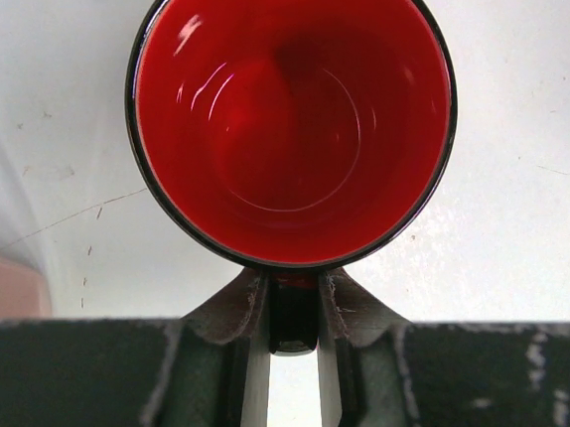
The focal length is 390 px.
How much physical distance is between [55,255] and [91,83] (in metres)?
0.084

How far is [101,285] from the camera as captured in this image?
0.195 metres

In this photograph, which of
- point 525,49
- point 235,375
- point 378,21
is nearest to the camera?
point 235,375

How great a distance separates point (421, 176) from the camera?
0.114 meters

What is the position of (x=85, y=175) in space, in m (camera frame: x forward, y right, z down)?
(0.188, -0.095, -0.018)

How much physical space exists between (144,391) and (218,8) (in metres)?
0.113

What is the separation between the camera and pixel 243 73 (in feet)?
0.500

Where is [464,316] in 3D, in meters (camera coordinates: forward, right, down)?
(0.220, 0.104, 0.060)

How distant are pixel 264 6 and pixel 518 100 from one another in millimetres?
161

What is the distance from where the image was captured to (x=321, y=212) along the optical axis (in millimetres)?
151

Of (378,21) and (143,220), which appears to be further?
(143,220)

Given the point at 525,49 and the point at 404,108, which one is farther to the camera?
the point at 525,49

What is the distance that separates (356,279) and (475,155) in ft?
0.312

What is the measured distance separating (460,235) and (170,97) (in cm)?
17.0

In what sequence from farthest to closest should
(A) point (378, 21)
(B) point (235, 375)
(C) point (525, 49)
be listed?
(C) point (525, 49) → (A) point (378, 21) → (B) point (235, 375)

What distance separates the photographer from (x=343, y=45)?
0.137 metres

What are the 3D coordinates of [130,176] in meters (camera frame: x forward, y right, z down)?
(0.190, -0.075, -0.018)

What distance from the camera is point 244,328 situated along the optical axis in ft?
0.247

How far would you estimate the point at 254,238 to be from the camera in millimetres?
125

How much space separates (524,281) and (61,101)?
26.6 centimetres

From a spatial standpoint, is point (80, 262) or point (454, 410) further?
point (80, 262)

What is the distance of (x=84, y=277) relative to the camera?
0.193 metres

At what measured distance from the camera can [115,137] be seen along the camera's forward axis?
0.615 feet
